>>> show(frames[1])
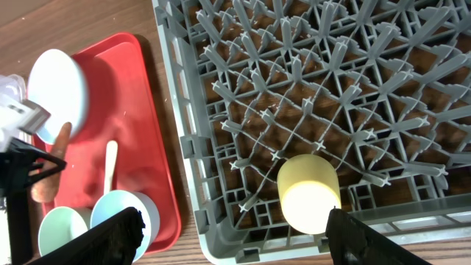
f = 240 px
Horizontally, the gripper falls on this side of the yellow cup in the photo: left
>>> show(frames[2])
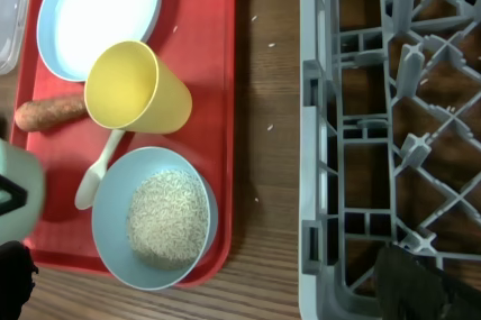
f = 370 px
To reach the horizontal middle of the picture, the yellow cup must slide right.
